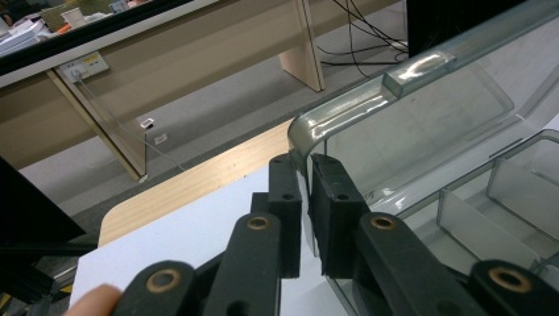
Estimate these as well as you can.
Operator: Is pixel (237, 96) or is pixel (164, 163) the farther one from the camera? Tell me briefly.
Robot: Pixel (237, 96) is deeper.
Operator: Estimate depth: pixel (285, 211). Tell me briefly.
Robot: Roughly 8 centimeters.
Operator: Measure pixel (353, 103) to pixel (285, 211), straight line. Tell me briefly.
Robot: I get 4 centimeters.
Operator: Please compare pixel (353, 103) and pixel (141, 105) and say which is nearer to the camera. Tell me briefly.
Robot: Pixel (353, 103), it seems.
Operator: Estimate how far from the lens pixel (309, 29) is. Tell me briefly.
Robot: I'd estimate 157 centimeters.
